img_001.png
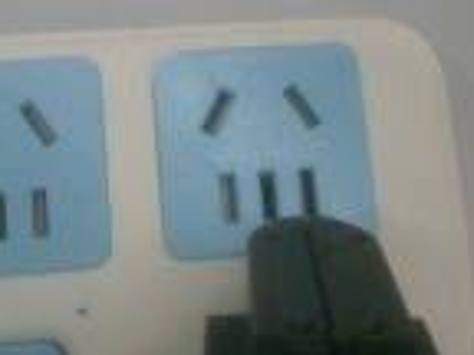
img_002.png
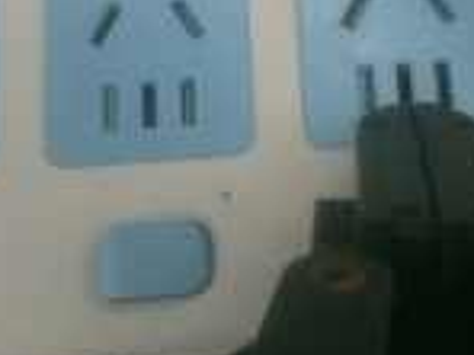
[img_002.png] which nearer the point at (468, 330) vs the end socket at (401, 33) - The point at (468, 330)
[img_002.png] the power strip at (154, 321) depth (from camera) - 114 millimetres
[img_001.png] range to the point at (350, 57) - 121 millimetres
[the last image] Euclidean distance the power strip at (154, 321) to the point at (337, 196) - 34 millimetres
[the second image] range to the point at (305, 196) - 112 millimetres
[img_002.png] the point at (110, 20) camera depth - 119 millimetres
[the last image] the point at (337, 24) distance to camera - 115 millimetres
